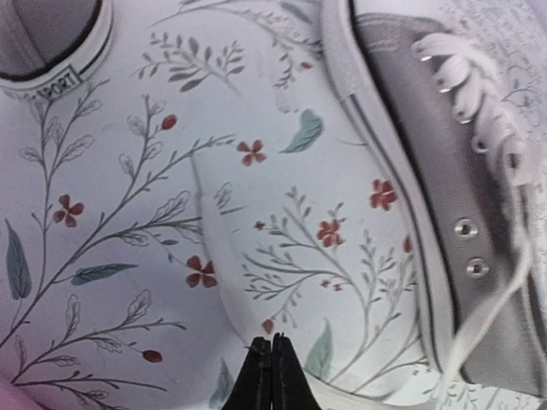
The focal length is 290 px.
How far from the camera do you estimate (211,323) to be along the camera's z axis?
0.359 ft

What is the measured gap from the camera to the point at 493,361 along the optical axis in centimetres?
8.8

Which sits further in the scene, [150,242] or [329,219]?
[329,219]

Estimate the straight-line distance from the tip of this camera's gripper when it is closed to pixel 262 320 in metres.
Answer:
0.02

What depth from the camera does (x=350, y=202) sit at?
0.438ft

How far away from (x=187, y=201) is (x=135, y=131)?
0.126ft

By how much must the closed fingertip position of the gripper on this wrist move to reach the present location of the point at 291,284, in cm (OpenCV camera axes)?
(0.9, -1.6, 2.7)

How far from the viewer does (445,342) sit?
4.46 inches

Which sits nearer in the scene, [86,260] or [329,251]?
[86,260]

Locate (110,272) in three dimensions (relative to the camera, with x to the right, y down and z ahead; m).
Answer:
(-0.064, 0.028, 0.102)

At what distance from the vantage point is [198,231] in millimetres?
114

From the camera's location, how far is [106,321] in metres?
0.10

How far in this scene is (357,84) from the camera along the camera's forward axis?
122 mm

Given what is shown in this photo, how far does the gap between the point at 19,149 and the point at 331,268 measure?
6.07 inches

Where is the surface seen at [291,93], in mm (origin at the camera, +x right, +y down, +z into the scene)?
(10, -52, 135)

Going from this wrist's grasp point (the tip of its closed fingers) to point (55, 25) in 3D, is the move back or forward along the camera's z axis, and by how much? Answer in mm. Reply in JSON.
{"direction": "back", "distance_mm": 23}

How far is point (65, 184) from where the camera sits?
0.10 metres

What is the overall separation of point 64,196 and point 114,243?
0.099 feet

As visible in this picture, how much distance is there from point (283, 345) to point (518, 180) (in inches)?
3.97

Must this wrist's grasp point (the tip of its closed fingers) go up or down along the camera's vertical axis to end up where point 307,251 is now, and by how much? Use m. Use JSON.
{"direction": "up", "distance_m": 0.030}

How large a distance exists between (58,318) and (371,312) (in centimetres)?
14.1

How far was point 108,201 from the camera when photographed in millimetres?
106

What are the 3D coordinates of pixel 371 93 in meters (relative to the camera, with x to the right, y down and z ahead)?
(0.045, -0.048, 0.119)

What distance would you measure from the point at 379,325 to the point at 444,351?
39mm
